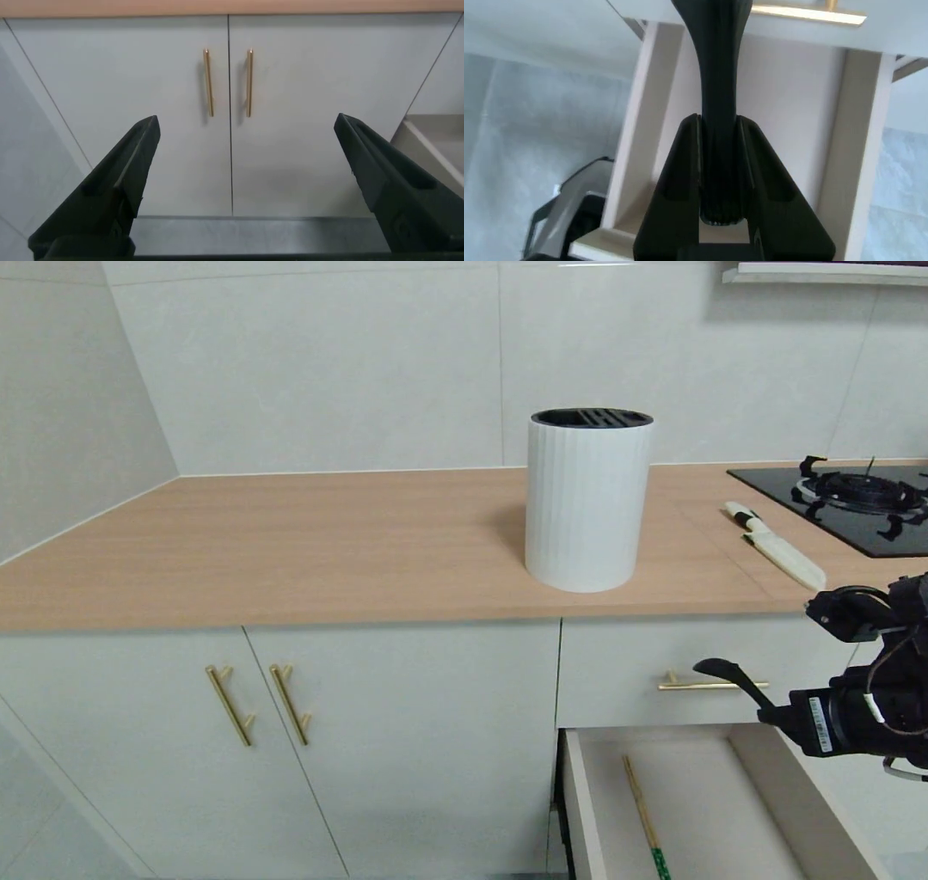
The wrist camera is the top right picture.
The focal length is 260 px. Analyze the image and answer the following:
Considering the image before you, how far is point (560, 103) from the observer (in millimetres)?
1009

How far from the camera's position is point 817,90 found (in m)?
0.493

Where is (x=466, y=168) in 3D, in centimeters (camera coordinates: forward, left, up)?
(104.4, 93.8, -15.3)

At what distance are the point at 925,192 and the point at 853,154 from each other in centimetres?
62.9

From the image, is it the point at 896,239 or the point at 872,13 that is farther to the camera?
the point at 896,239

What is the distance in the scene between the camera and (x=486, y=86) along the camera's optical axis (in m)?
1.043

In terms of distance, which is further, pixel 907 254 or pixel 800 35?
pixel 907 254

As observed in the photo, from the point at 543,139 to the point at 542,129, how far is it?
4.1 centimetres

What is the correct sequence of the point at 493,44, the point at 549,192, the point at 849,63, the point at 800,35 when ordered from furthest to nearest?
1. the point at 549,192
2. the point at 493,44
3. the point at 849,63
4. the point at 800,35

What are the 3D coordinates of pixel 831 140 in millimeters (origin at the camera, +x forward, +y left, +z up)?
(478, -255, -19)

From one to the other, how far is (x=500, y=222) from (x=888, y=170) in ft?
4.842

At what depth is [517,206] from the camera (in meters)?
1.056

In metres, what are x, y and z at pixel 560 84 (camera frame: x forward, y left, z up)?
(1.009, 0.533, 0.182)

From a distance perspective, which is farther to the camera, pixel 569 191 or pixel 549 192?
pixel 549 192

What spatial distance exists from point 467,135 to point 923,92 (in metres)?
1.426

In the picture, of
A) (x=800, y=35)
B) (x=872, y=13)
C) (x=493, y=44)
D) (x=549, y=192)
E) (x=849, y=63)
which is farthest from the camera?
(x=549, y=192)

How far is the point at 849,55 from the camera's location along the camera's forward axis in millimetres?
466

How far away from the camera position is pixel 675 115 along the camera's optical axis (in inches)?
20.28

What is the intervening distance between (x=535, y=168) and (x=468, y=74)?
0.431m

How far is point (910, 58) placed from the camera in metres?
0.329

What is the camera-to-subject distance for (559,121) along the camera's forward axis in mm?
1011

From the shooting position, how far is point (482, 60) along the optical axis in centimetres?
101.0

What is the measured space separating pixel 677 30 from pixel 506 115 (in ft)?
3.120
